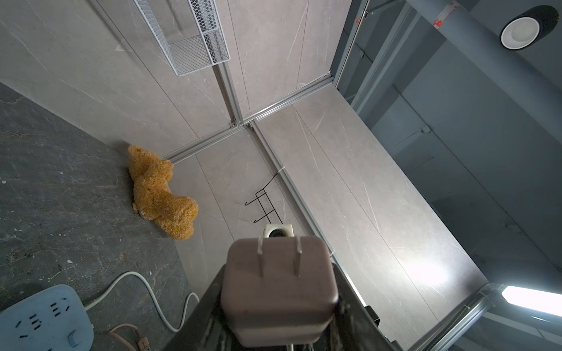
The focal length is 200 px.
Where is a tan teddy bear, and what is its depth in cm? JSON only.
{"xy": [172, 210], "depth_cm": 52.9}
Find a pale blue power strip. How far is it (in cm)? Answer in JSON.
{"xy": [47, 316], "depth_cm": 24.0}
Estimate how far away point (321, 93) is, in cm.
98.0
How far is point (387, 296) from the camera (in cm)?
69.8
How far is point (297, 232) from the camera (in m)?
0.763
